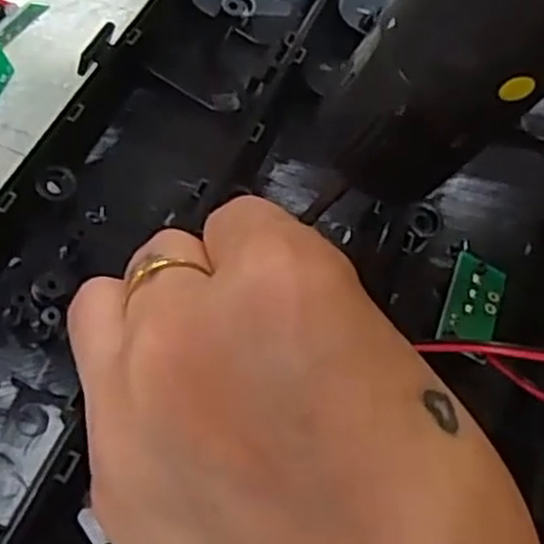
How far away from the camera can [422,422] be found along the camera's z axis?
0.437 feet

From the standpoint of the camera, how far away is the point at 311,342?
0.424ft

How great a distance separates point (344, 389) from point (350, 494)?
1.6 centimetres

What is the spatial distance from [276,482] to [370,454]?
15mm

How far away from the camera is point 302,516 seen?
0.12 meters

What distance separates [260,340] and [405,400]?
0.086ft

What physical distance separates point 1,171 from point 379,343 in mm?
160

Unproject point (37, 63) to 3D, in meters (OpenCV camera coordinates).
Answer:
(-0.084, -0.075, 0.272)

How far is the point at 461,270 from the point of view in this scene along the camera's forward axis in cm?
22.4

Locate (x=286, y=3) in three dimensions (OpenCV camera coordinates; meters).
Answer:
(0.006, -0.104, 0.295)

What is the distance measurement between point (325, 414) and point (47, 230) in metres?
0.14

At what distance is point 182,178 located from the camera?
249 millimetres

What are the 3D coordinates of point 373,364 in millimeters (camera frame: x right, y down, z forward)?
(17, 15, 132)

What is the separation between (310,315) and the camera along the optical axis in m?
0.13

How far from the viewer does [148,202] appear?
243mm

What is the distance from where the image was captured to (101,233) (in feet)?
0.77

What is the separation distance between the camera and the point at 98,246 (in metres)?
0.23
